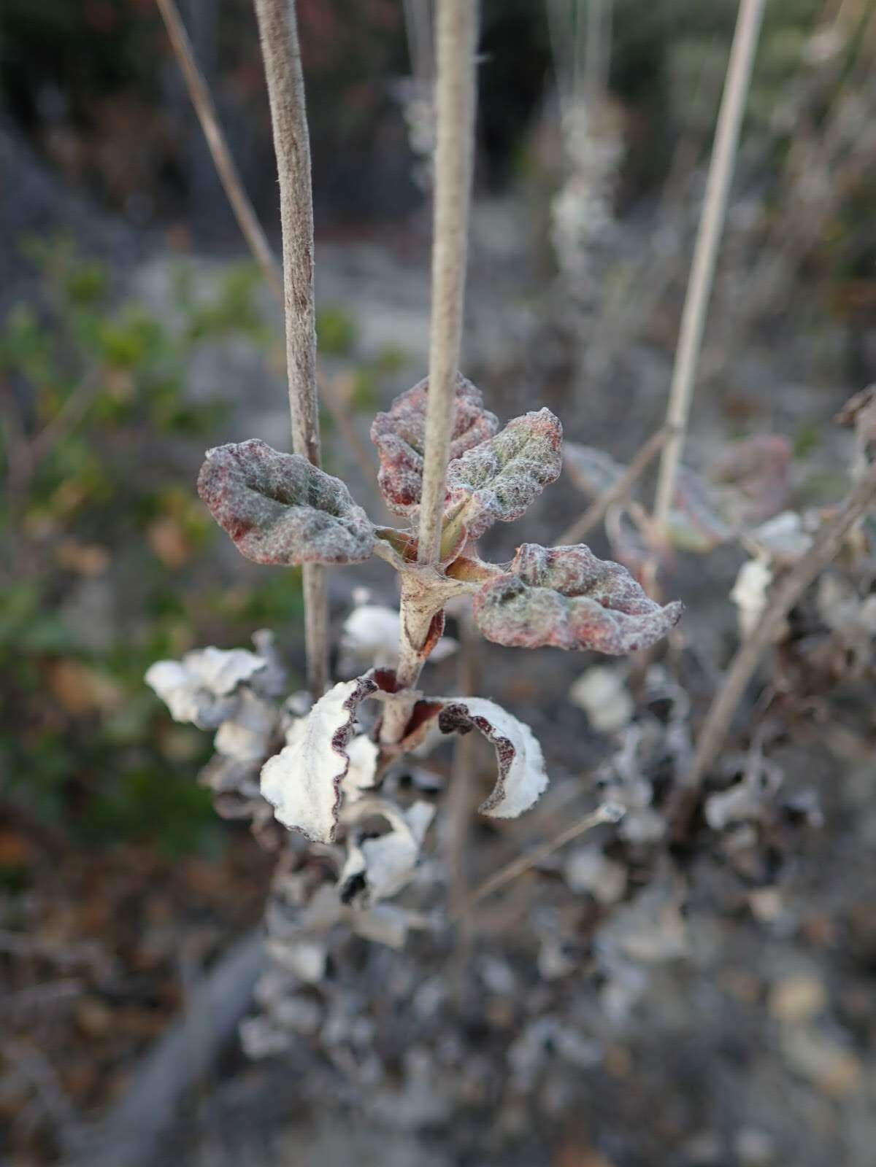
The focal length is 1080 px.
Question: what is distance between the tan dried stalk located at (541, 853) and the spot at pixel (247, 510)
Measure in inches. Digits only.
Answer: 3.0

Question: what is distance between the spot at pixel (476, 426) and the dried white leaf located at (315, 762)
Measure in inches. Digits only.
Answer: 1.5

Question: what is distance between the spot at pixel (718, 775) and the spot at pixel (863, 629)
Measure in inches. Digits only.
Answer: 1.2

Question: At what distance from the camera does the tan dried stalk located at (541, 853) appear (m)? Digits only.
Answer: 0.147

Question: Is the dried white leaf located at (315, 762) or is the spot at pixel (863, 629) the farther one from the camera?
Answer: spot at pixel (863, 629)

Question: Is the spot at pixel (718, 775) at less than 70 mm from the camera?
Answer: no

